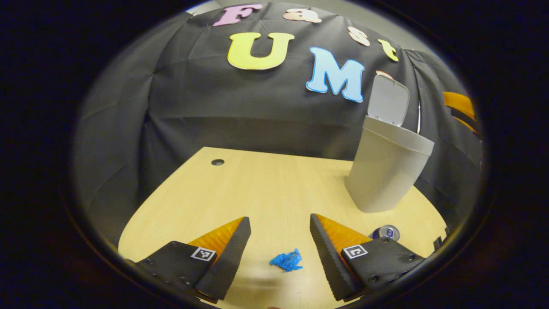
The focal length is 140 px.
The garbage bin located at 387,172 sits twenty-eight centimetres from the camera.
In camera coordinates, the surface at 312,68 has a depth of fifty-three centimetres.
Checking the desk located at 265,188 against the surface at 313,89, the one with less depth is the desk located at 265,188.
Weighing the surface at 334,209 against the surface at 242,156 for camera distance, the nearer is the surface at 334,209.
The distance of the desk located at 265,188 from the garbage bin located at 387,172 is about forty centimetres.
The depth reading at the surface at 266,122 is sixty-seven centimetres.
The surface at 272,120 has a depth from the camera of sixty-six centimetres.
